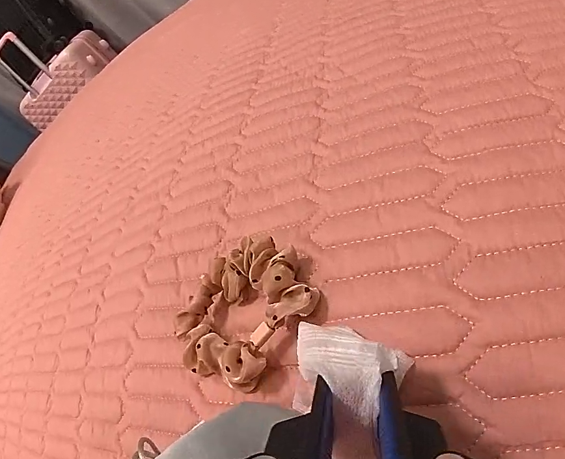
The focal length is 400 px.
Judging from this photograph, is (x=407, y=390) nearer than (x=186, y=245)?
Yes

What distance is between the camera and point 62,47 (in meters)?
1.348

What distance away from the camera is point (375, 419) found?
105mm

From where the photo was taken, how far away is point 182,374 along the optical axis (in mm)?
181

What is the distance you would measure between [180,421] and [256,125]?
0.189 metres

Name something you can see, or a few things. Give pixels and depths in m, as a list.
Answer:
- salmon quilted bed [484, 148]: 0.156 m
- pink-and-white plastic packet [347, 369]: 0.112 m

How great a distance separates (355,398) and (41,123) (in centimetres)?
183.8

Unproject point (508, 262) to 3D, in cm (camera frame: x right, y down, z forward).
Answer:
(7.6, 0.9, 12.3)

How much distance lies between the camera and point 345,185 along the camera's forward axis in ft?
0.621

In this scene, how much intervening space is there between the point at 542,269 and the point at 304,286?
0.091m

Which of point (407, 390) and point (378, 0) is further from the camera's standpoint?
point (378, 0)

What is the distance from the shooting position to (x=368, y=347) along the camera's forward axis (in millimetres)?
118

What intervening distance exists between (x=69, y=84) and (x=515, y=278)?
1684 millimetres

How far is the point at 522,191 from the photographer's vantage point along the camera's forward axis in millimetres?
135

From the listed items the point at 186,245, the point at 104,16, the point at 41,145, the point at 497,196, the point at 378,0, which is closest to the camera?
the point at 497,196

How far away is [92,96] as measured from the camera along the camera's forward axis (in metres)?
0.891

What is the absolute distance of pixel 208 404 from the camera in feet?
0.533

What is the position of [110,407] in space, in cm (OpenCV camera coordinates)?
(-10.2, 9.5, 20.2)
